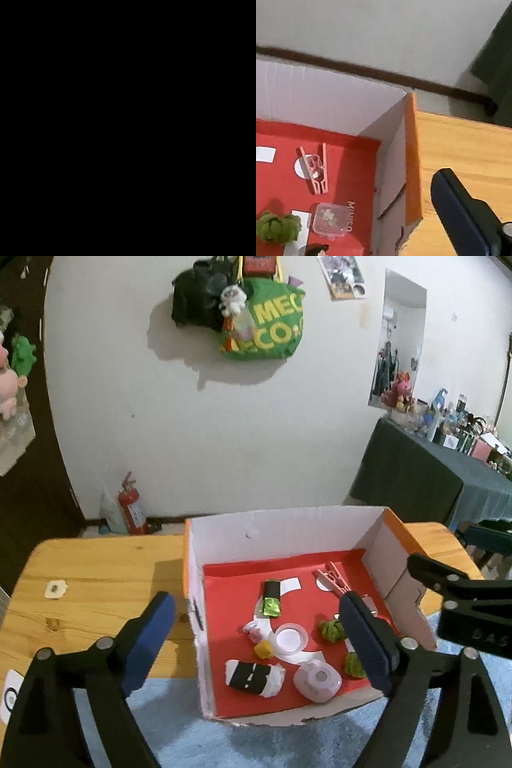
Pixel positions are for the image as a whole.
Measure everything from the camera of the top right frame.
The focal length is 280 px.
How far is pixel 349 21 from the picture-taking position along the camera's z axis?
1240mm

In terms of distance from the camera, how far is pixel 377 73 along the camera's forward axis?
58.69 inches

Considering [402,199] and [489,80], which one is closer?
[402,199]

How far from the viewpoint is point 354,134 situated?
31.0 cm

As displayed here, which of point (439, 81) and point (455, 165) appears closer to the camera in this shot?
point (455, 165)

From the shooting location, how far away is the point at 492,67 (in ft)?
4.193

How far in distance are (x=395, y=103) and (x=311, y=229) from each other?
0.152 metres

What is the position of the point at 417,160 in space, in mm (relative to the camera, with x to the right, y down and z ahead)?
(26, 25, 215)

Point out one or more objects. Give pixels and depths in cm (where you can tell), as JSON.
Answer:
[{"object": "clear small case", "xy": [331, 217]}, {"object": "pink clip", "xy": [316, 168], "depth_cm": 30.7}, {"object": "open cardboard box", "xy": [270, 80], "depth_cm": 25.8}]

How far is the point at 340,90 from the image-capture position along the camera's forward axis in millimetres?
266

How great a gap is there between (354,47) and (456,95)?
0.646m

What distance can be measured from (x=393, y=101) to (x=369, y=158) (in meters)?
0.088

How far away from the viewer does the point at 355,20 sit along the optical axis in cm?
123.0

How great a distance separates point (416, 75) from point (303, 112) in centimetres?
125.3

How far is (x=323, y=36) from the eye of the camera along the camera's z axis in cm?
131.2

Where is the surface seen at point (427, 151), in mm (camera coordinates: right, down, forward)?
(60, 32, 375)

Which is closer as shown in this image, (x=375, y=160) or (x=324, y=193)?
(x=324, y=193)

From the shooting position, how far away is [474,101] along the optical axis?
5.285ft
